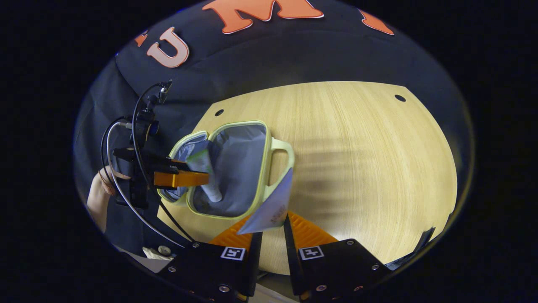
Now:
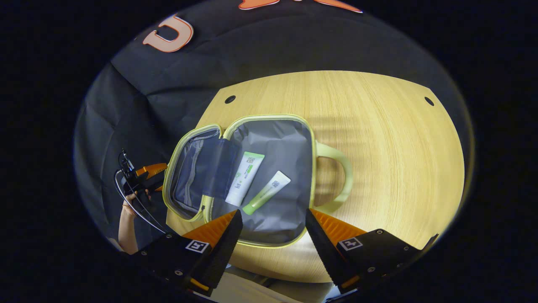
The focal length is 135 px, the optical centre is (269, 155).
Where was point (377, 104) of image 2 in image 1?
[340, 107]
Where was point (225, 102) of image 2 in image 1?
[215, 114]
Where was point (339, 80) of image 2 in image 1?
[308, 91]
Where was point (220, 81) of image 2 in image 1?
[211, 96]
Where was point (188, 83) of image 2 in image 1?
[185, 98]
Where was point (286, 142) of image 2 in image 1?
[254, 142]
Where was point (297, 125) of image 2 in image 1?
[261, 128]
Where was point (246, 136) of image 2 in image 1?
[227, 140]
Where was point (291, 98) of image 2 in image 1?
[265, 110]
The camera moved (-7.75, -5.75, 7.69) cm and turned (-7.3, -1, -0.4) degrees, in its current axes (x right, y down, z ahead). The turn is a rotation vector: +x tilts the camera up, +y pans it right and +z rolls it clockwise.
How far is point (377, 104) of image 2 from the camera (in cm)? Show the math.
Match in image 1: (340, 107)
Lens distortion: too large to triangulate
Depth ≈ 28.7 cm
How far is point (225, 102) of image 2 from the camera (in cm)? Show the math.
Match in image 1: (215, 114)
Lens distortion: too large to triangulate
Depth ≈ 50.1 cm
